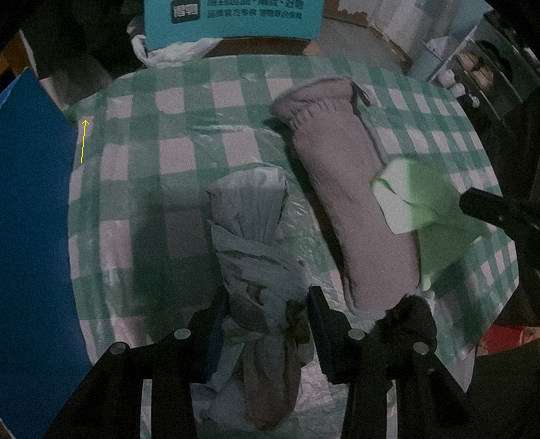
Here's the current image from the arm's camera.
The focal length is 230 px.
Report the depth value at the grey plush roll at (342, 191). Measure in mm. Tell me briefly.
Close to 153 mm.
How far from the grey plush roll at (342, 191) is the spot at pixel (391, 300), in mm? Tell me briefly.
My estimate is 98 mm.
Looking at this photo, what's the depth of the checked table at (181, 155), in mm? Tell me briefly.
About 173 mm from the camera.
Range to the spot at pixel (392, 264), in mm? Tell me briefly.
It's about 156 mm away.
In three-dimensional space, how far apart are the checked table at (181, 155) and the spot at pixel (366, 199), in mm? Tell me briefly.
~151 mm
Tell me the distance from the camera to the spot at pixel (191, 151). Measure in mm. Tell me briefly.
That's 177 mm.
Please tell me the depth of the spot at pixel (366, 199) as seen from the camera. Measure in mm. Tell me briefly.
The spot at pixel (366, 199) sits about 152 mm away.
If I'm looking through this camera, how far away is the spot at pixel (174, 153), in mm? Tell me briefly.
Somewhere near 172 mm.
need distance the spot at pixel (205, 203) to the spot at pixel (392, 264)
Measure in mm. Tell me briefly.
Close to 155 mm.
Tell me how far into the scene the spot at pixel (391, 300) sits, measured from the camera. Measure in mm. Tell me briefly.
Close to 154 mm.
